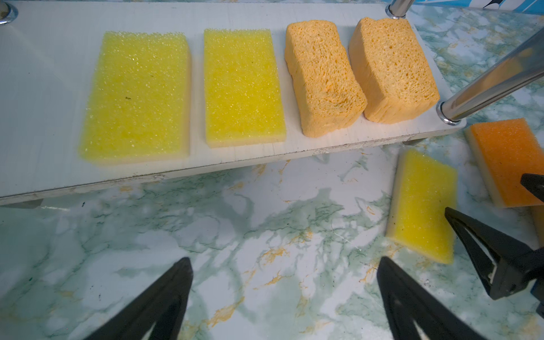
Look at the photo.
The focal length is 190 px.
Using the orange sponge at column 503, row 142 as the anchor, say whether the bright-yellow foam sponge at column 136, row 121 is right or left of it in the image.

left

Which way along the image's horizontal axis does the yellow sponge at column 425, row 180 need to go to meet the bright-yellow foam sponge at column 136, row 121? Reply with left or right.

left

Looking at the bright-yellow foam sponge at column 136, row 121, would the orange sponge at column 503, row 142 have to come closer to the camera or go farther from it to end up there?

closer

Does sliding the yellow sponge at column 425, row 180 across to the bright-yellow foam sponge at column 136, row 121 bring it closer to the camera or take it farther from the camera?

closer

